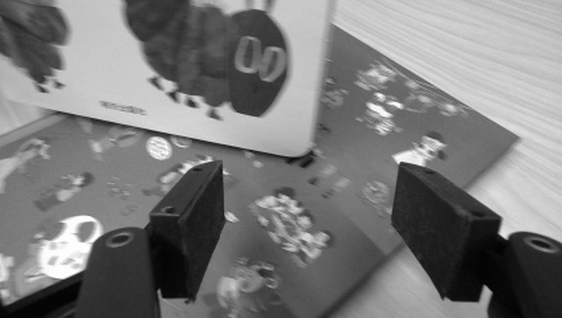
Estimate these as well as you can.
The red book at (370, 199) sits 12.5 cm from the camera.
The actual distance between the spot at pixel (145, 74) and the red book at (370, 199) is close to 11.4 cm.
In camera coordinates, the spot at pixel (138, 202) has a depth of 13.1 cm.
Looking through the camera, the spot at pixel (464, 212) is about 6.3 cm away.
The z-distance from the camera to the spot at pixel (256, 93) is 11.9 cm.
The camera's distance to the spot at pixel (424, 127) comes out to 14.6 cm.
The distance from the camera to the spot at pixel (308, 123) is 12.3 cm.
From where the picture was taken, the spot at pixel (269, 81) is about 11.4 cm away.
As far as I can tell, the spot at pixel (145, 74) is 12.8 cm from the camera.
